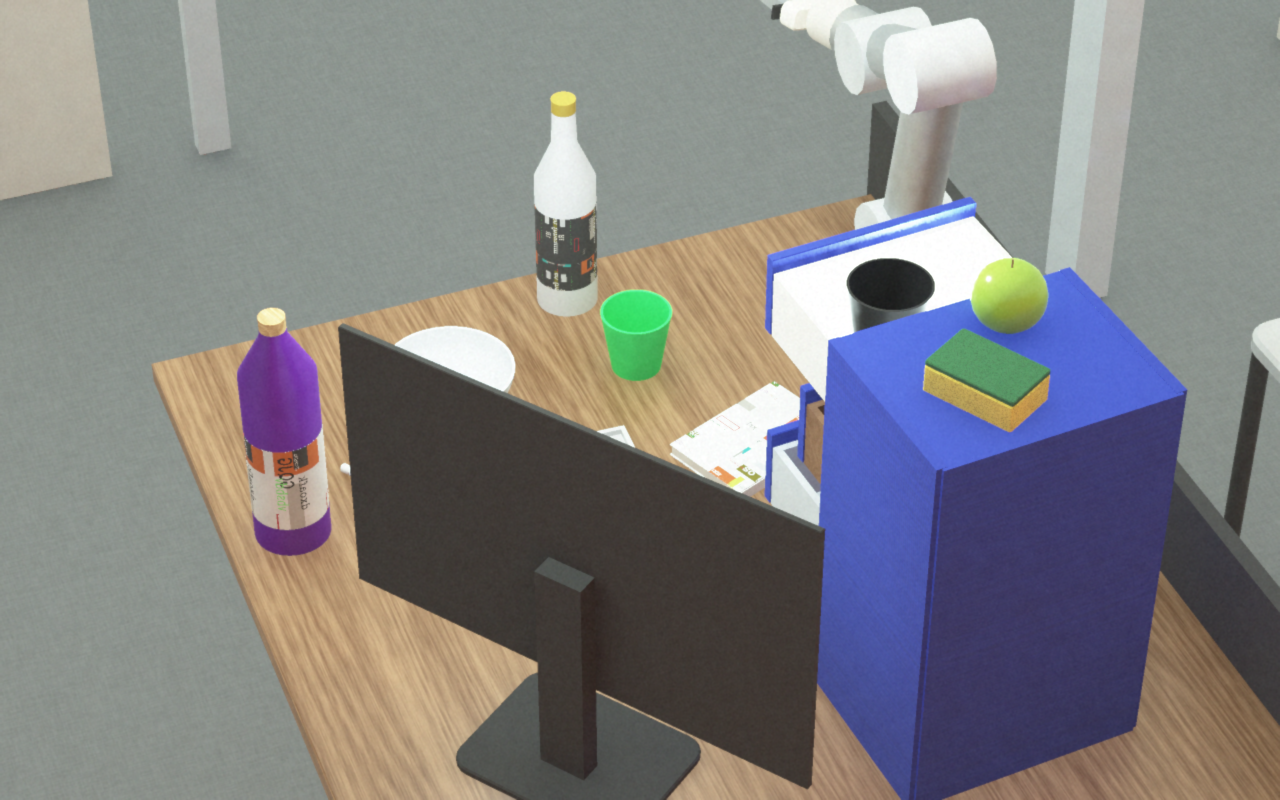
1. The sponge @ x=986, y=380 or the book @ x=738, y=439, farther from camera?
the book
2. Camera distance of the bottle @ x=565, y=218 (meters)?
3.60 m
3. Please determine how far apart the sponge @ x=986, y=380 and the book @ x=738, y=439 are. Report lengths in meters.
0.72 m
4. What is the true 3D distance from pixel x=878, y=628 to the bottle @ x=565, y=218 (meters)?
0.82 m
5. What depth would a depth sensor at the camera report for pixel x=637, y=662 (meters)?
2.96 m
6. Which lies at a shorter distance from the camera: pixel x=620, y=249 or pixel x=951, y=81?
pixel x=951, y=81
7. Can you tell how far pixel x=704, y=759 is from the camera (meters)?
3.12 m
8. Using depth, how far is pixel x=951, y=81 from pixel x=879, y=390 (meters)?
0.61 m
